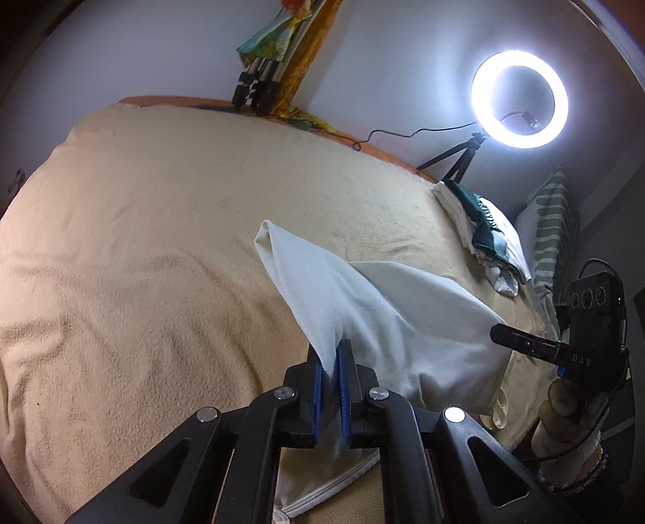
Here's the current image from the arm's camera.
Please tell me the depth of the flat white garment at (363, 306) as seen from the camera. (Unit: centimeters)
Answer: Approx. 15.7 centimeters.
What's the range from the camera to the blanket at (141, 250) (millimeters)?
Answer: Approx. 154 millimeters.
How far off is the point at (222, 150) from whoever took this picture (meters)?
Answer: Approx. 0.260 meters.
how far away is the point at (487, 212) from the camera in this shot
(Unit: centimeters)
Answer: Approx. 46.9 centimeters.
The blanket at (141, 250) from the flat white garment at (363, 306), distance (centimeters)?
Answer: Approx. 17.4 centimeters.
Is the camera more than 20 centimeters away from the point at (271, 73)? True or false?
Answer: True.
